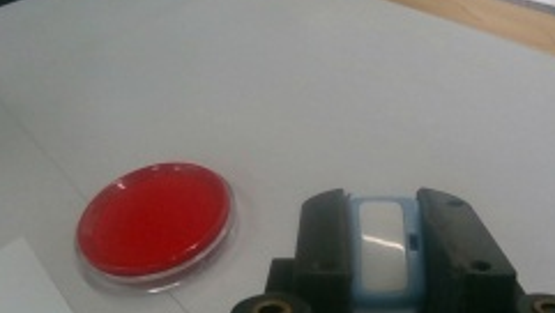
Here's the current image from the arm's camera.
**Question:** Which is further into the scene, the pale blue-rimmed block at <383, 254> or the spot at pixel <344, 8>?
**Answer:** The spot at pixel <344, 8>

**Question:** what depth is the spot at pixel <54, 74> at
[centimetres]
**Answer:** 42.4 cm

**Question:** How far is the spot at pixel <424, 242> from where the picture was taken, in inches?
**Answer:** 3.3 in

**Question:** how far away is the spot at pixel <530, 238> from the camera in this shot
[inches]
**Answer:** 8.9 in

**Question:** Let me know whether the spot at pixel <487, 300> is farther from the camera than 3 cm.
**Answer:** Yep

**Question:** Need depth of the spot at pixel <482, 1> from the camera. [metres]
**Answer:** 0.471 m

